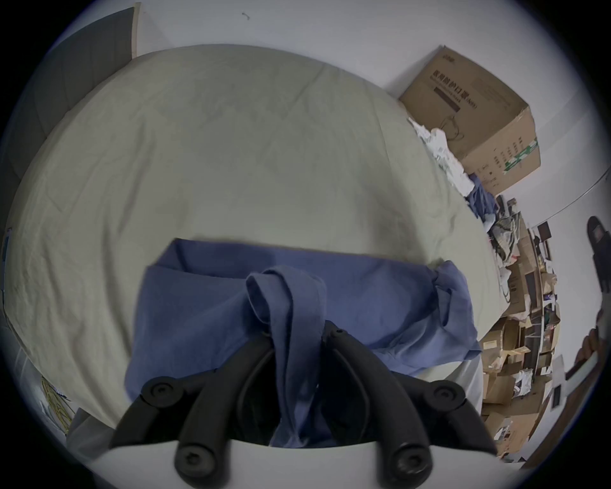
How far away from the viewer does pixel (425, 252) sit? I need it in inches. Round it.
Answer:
10in.
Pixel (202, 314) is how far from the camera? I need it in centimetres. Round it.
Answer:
12cm.
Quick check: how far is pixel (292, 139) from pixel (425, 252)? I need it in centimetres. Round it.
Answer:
28cm.
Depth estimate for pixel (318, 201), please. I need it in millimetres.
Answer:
219mm.
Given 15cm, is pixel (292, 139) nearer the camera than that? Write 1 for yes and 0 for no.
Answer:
0
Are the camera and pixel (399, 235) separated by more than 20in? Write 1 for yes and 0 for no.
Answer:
0
